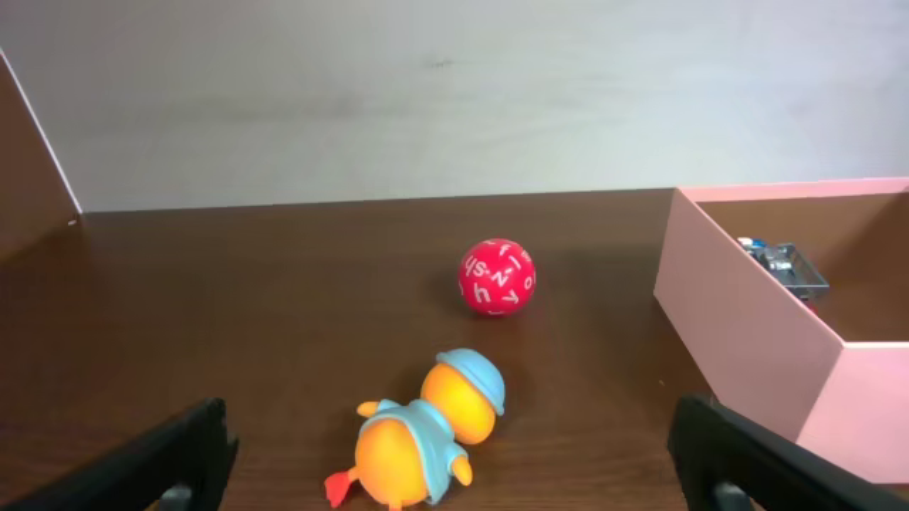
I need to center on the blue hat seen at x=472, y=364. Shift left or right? right
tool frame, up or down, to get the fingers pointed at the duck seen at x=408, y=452 down
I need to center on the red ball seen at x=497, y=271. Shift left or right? right
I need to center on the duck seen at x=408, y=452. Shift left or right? left
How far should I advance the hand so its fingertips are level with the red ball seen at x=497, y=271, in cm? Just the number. 26
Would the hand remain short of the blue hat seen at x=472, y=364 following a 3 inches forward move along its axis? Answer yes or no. yes
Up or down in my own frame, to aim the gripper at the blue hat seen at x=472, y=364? down
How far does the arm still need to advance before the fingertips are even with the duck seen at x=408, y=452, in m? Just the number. 0.10
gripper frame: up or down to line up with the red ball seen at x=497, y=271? down
